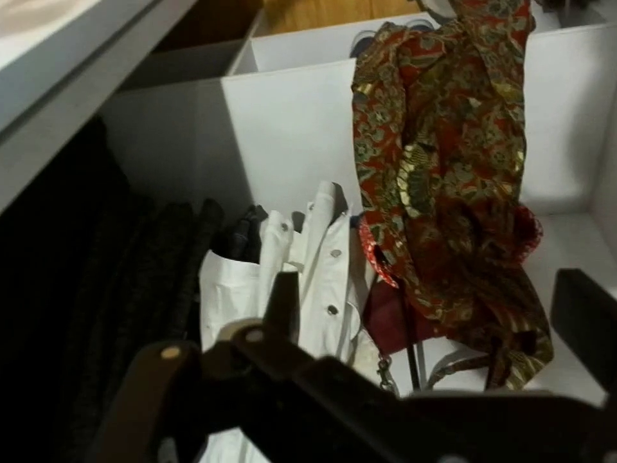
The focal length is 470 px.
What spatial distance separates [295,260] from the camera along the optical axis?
2.701 ft

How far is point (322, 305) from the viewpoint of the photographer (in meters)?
0.687

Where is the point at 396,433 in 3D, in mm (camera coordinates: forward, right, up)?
(75, 14, -33)

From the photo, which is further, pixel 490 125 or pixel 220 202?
pixel 220 202

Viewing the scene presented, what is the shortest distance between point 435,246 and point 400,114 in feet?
0.733

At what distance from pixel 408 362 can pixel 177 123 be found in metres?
0.621

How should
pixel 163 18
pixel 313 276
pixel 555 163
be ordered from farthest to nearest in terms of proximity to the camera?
pixel 555 163 → pixel 313 276 → pixel 163 18

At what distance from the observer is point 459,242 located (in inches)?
26.41

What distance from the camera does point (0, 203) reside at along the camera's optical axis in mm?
379

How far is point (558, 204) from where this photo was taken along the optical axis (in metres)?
0.937

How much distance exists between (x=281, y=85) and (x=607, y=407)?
0.838 meters

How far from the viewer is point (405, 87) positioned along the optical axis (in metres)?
0.805

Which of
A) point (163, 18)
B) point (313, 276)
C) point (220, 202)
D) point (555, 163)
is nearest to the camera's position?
point (163, 18)

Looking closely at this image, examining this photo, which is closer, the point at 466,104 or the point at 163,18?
the point at 163,18

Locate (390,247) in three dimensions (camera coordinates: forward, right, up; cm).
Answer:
(71.3, 12.5, -2.4)

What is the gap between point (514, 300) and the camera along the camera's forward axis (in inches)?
26.05

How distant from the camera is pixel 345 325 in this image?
70.8 cm

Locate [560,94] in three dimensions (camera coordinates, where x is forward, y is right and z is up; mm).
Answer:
(788, 433, 235)

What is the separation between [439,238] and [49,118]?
509 millimetres

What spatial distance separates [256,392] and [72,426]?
24.23 inches

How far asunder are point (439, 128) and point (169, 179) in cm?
57.7

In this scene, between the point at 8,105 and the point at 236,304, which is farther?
the point at 236,304

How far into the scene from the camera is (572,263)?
85.2 centimetres
